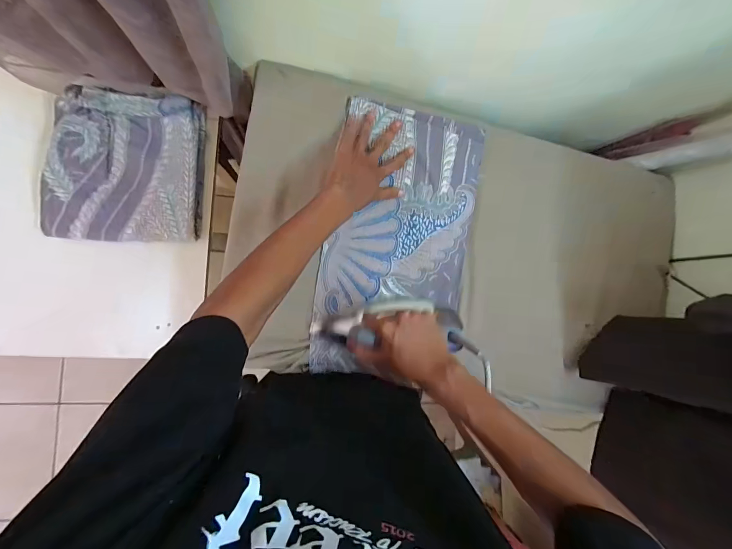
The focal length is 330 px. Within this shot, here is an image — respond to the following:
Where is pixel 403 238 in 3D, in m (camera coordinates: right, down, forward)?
(0.061, -0.060, 0.552)

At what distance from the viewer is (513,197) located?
696 millimetres

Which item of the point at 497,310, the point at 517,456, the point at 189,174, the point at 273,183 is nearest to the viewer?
the point at 517,456

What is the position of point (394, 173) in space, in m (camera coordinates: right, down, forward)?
(0.046, -0.166, 0.546)

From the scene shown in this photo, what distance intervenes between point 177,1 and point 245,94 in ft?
0.70

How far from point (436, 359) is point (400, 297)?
15.5 centimetres

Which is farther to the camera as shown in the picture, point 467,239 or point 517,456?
point 467,239

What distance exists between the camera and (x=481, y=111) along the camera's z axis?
0.74 m

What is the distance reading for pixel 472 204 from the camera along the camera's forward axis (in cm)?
56.1

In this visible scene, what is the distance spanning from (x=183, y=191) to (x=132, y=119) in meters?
0.15

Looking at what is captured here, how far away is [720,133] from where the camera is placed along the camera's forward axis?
52.7 centimetres

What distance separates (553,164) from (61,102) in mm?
862

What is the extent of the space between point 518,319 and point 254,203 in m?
0.54

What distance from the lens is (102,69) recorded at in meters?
0.51

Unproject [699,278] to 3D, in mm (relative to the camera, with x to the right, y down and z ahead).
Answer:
(597, 6, 597)

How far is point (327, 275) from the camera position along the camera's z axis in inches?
20.90

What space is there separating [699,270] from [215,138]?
2.979ft

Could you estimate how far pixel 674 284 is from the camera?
0.62 metres

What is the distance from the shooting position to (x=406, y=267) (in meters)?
0.55

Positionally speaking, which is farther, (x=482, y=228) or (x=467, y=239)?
(x=482, y=228)

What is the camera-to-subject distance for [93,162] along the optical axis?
56.7cm

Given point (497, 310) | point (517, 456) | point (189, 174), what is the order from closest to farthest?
point (517, 456) → point (189, 174) → point (497, 310)

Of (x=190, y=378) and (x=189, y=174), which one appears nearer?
(x=190, y=378)
